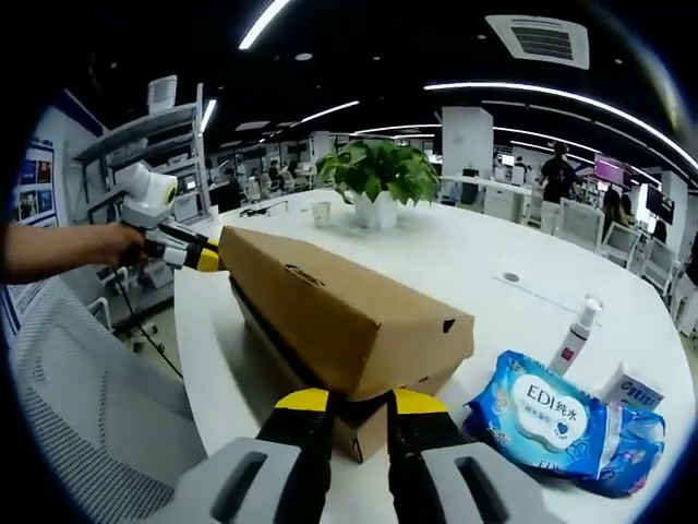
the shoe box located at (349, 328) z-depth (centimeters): 9.6
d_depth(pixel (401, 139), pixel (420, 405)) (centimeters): 543.0
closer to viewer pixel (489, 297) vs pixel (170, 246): pixel (170, 246)
